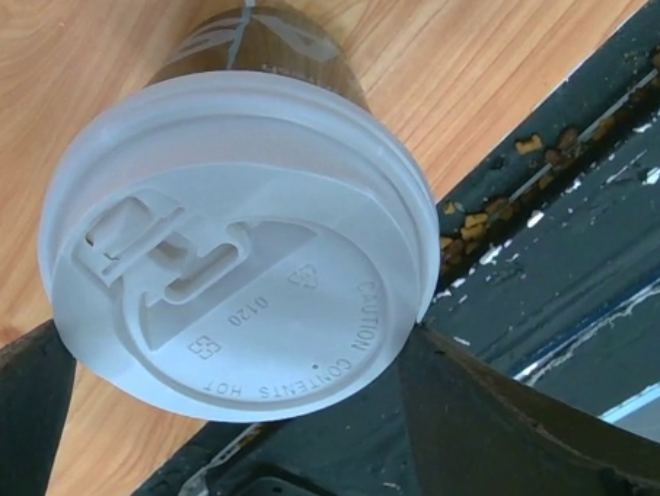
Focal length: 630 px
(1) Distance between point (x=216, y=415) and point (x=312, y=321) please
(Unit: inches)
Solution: 1.5 inches
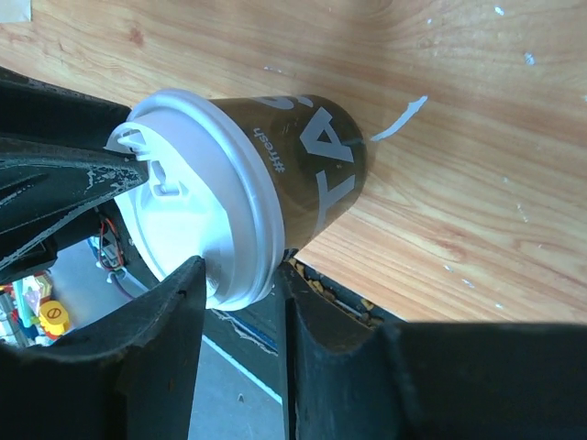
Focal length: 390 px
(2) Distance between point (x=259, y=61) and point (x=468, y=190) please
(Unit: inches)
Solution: 5.2 inches
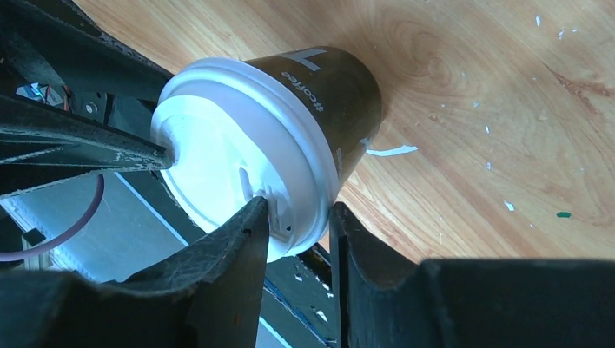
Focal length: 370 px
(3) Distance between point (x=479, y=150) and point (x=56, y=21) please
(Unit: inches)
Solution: 7.9 inches
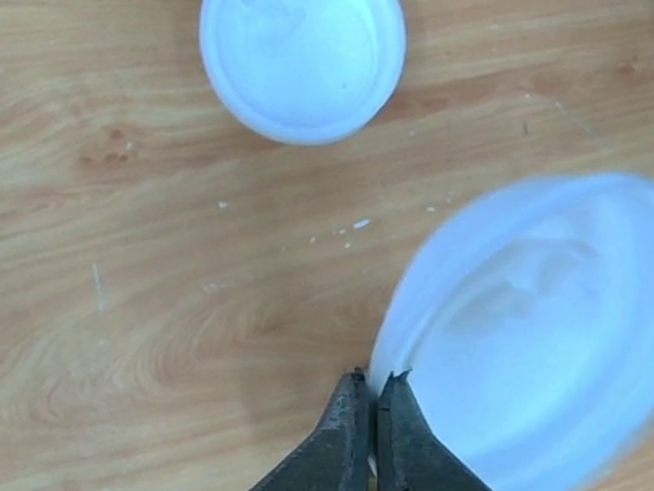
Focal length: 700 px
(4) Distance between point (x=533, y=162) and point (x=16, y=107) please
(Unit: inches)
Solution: 10.2 inches
